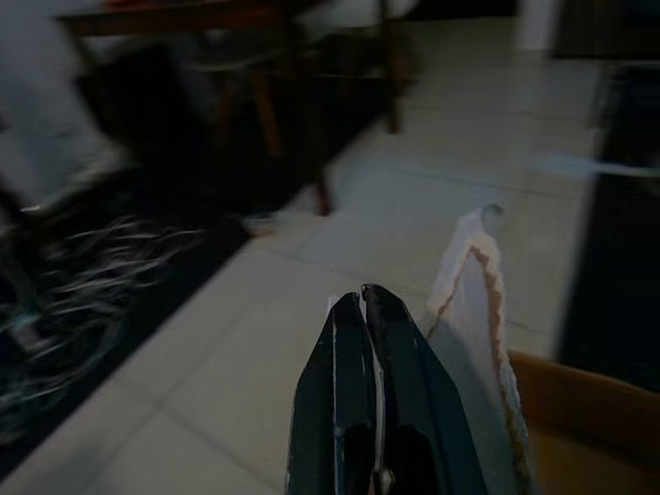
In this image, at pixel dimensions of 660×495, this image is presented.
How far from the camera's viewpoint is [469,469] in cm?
6.2

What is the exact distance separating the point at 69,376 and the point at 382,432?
1225 millimetres

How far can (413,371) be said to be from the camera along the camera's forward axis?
7.5 cm

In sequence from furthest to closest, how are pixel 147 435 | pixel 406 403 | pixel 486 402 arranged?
pixel 147 435
pixel 486 402
pixel 406 403

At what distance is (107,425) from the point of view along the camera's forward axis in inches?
37.34

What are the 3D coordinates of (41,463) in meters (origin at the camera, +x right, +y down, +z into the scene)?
(-0.623, 0.473, 0.914)

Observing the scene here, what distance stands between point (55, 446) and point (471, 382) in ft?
3.725

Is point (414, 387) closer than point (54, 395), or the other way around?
point (414, 387)

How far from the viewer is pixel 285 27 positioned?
100.5cm

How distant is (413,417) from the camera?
0.221ft

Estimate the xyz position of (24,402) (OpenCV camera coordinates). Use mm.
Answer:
(-733, 378, 1011)

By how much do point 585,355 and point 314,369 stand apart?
38.84 inches

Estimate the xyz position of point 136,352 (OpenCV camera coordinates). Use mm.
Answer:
(-498, 276, 1083)

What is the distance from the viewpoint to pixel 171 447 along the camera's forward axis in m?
0.889

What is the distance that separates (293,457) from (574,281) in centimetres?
111.0

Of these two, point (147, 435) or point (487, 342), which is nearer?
point (487, 342)

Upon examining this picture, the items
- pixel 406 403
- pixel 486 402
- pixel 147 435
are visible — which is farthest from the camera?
pixel 147 435

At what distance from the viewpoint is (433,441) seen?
6.4 centimetres

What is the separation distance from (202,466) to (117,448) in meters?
0.209

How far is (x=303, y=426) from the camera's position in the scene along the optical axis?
69 millimetres

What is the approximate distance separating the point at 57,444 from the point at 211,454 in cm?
37.0

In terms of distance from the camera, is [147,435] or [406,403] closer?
[406,403]

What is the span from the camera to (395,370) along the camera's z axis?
7.5cm
